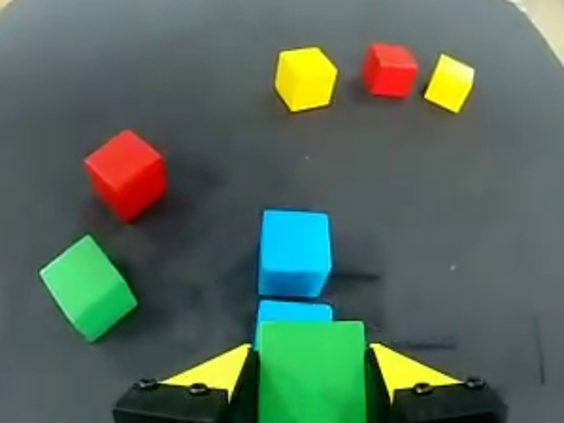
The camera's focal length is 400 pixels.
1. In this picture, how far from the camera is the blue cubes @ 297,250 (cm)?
Roughly 17 cm from the viewpoint.
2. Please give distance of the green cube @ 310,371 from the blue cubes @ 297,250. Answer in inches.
Around 3 in, point to point.
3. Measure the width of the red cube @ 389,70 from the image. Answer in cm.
About 4 cm, judging by the image.
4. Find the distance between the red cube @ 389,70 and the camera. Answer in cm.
I'd say 28 cm.
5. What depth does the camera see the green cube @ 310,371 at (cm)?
Maybe 10 cm.
